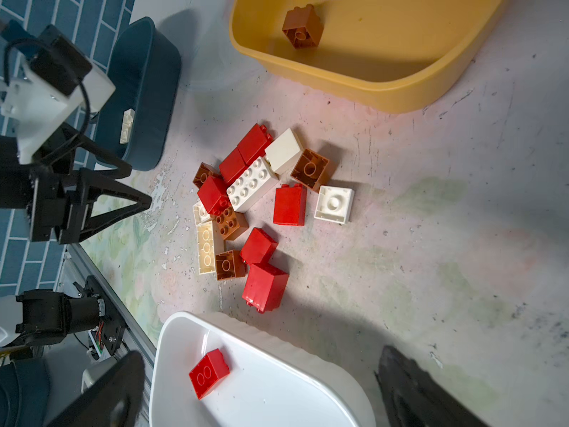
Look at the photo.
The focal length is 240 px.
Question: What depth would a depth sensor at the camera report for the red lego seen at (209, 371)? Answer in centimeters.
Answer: Approx. 29 cm

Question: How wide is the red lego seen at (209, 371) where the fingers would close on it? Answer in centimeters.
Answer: Approx. 3 cm

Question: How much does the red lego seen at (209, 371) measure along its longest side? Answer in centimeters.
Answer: Approx. 5 cm

